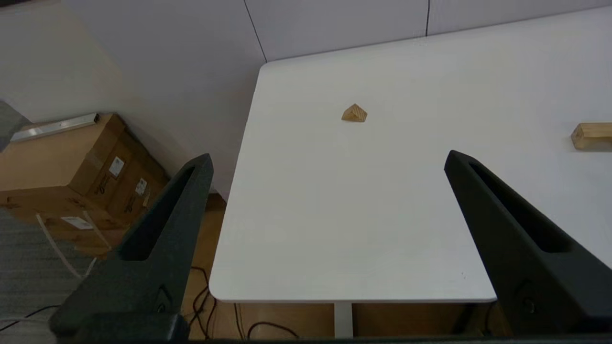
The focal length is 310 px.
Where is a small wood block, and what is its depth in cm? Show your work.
Location: (591, 134)
Edge pixels: (591, 123), (591, 147)
Size in pixels = 147 - 123 = 24 px
Real size: about 3.6 cm
Distance from the camera = focal length * real size / size in pixels = 310 * 3.6 / 24 = 46.5 cm
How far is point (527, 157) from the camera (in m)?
0.483
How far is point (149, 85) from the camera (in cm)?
89.9
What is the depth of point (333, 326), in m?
1.014
